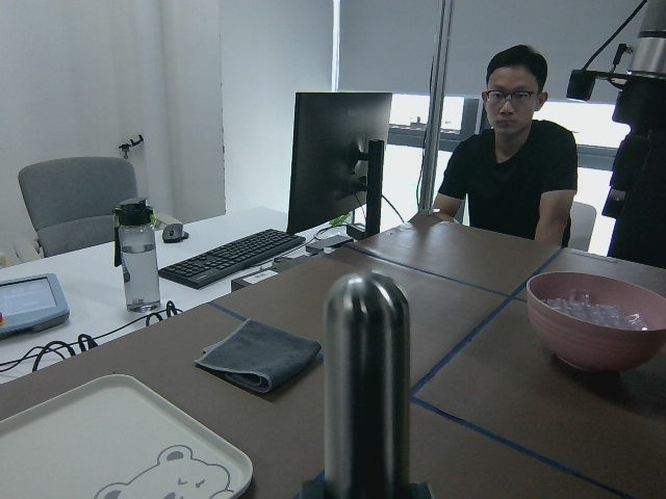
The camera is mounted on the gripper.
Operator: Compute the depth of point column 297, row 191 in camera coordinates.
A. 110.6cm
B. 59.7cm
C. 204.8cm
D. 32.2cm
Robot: A.
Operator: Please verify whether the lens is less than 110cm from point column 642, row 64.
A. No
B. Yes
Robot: B.
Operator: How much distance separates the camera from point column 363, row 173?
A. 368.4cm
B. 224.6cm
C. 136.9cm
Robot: C.
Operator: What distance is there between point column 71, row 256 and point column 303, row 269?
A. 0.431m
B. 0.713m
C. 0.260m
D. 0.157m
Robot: B.
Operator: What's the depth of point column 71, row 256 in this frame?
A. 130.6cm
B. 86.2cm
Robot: A.
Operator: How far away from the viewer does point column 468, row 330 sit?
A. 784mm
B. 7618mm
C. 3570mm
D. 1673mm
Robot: A.
